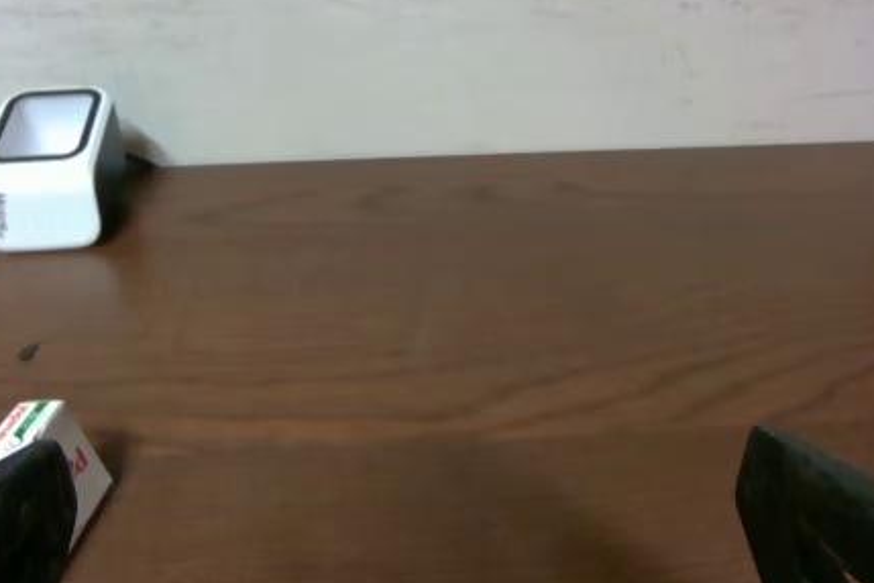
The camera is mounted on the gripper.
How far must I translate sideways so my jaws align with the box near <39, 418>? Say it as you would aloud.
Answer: left: fourteen centimetres
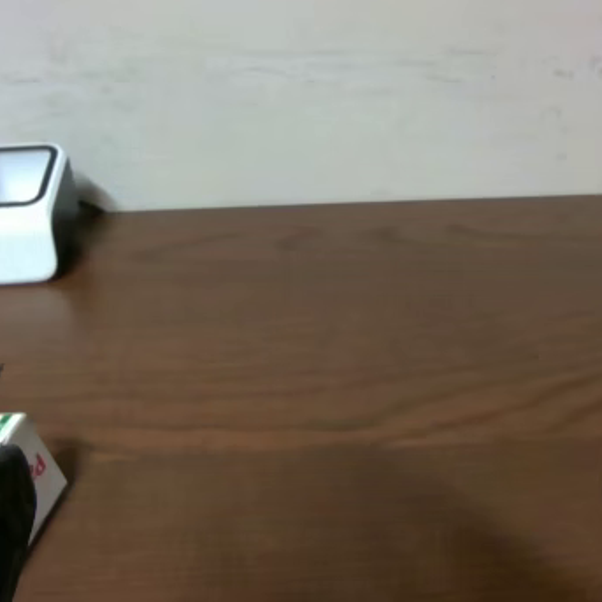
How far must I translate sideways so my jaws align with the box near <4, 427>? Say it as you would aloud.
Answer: left: fourteen centimetres
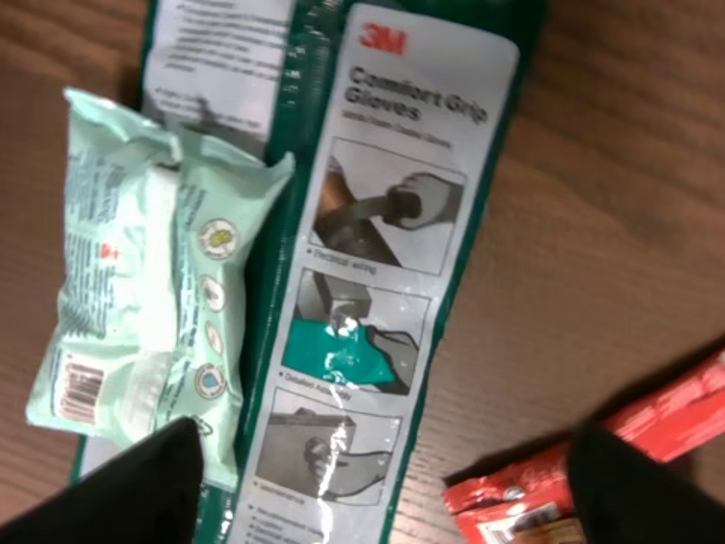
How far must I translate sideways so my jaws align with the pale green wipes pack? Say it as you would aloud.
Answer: left: seven centimetres
